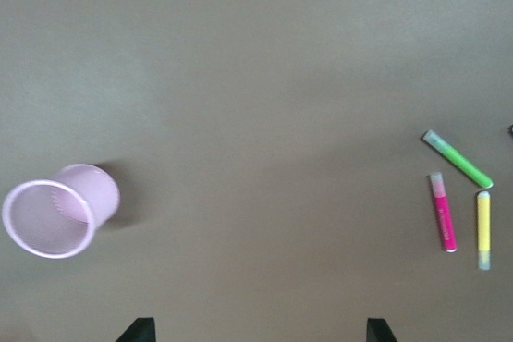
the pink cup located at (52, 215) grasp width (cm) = 8.6
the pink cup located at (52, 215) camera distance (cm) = 44.7
